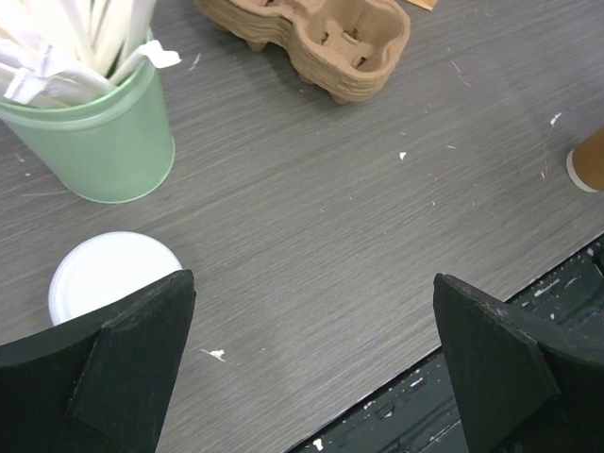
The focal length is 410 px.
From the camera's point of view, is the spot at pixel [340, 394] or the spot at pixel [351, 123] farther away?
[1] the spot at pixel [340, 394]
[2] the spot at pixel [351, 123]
2

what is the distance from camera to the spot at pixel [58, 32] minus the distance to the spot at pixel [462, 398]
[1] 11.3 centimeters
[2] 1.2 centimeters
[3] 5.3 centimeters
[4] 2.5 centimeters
1

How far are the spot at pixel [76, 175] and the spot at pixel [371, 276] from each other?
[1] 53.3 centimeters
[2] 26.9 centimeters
2

